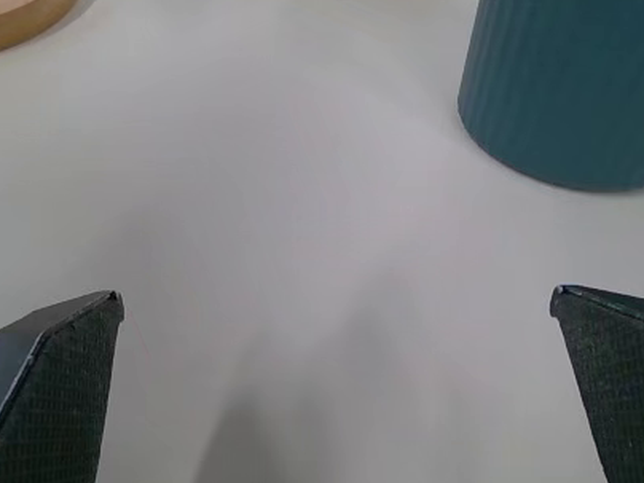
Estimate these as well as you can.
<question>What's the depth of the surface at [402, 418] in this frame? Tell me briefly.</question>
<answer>Looking through the camera, the surface at [402, 418] is about 13.3 centimeters away.</answer>
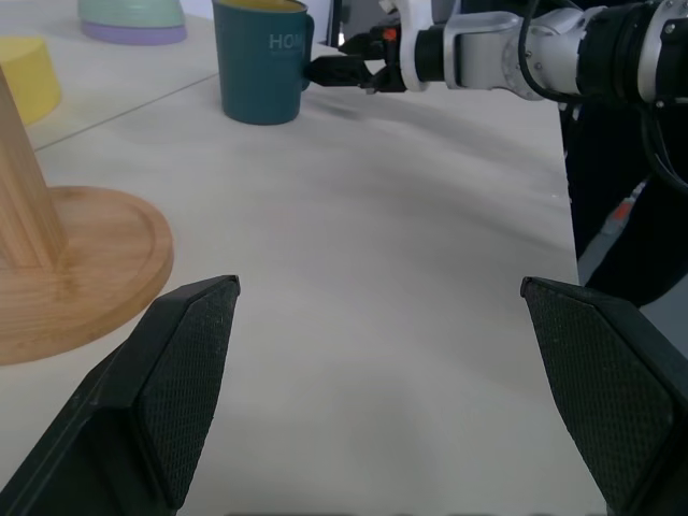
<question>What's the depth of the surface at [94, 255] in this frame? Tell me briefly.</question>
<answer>Looking through the camera, the surface at [94, 255] is about 21.9 centimeters away.</answer>
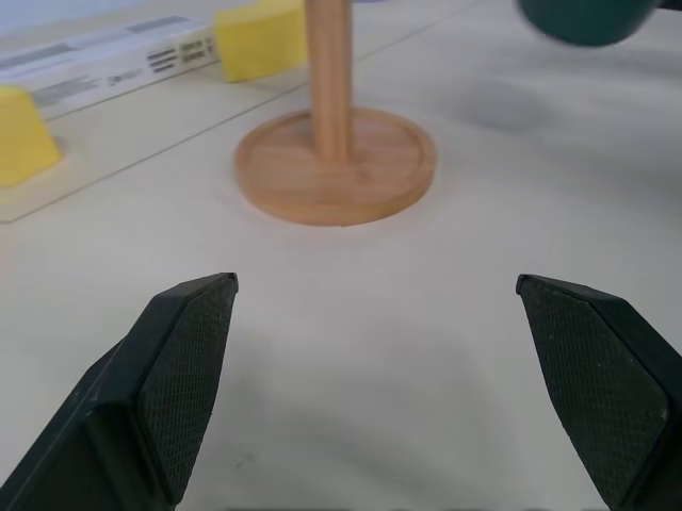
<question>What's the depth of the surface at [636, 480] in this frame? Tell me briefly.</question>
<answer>Looking through the camera, the surface at [636, 480] is about 6.1 centimeters away.</answer>
